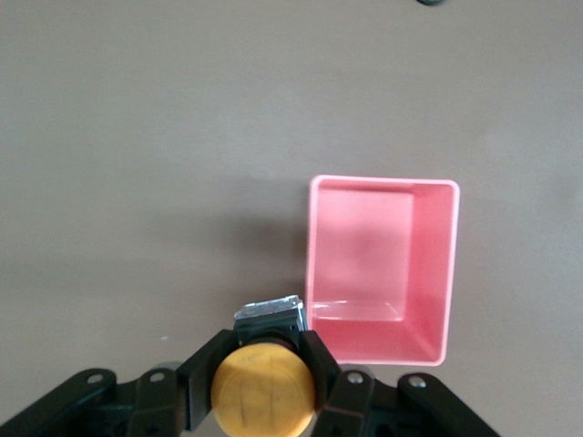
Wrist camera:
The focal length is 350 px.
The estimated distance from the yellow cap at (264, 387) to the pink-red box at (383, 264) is 23.5 cm.
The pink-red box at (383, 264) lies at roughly 33.5 cm from the camera.
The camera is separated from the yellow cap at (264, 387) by 12.0 cm.
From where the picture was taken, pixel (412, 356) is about 29.0 cm away.
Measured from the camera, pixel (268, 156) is 32.4 cm away.
